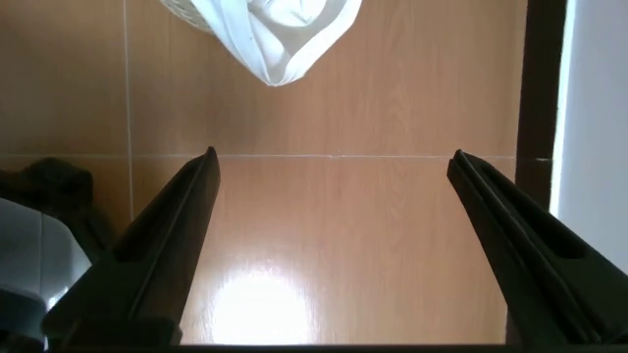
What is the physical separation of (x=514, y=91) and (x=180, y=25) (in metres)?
0.73

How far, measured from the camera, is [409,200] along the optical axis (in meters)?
0.70

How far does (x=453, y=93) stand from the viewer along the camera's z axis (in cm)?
69.8

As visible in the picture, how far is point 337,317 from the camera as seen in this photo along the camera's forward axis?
0.70m

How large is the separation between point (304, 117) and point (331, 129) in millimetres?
61

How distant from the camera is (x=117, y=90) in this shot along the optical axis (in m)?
0.60

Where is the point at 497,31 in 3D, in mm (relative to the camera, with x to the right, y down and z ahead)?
(417, -329, 704)

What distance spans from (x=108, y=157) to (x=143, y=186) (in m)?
0.09

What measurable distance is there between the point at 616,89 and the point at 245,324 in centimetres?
82.1

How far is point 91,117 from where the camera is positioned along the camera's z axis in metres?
0.60

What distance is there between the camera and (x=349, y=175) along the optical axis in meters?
0.68

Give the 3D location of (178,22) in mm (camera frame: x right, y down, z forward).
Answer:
(-259, -301, 606)

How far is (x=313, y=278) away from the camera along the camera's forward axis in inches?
26.92

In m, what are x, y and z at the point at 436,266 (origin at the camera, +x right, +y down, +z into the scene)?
(0.283, 0.201, 0.722)

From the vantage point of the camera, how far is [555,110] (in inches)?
25.57

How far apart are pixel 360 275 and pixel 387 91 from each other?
1.318ft

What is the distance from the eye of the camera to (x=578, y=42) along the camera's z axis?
606 mm

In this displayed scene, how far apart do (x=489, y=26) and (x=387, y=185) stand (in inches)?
16.71
